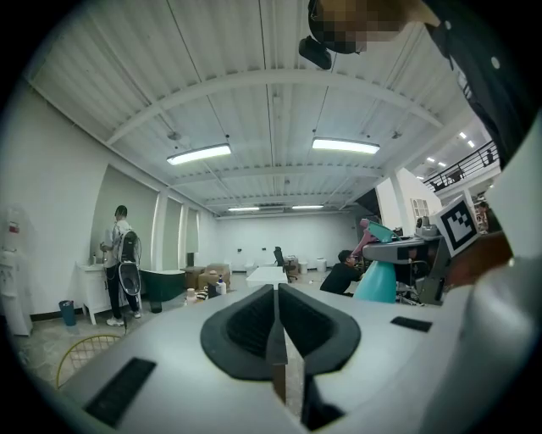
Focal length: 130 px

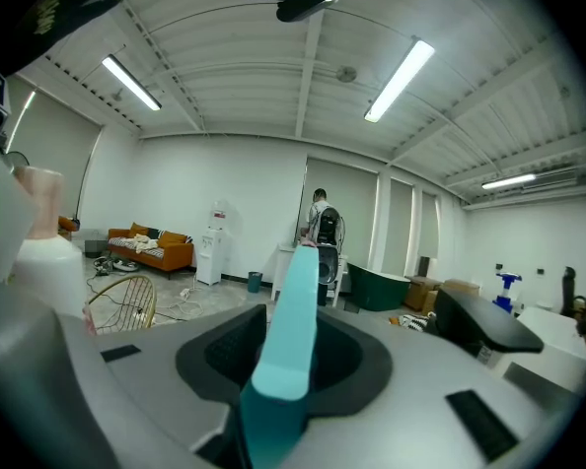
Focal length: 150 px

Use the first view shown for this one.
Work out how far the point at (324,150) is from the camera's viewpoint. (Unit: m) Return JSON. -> {"value_m": 2.20}
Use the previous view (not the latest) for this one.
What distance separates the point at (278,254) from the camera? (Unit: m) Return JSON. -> {"value_m": 4.11}
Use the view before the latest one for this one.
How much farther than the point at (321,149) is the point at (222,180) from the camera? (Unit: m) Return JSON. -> {"value_m": 0.92}
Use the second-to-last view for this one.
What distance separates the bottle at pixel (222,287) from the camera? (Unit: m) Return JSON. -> {"value_m": 0.77}
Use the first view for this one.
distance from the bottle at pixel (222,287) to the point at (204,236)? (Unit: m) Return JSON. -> {"value_m": 4.51}
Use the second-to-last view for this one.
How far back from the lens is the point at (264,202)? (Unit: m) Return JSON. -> {"value_m": 4.40}
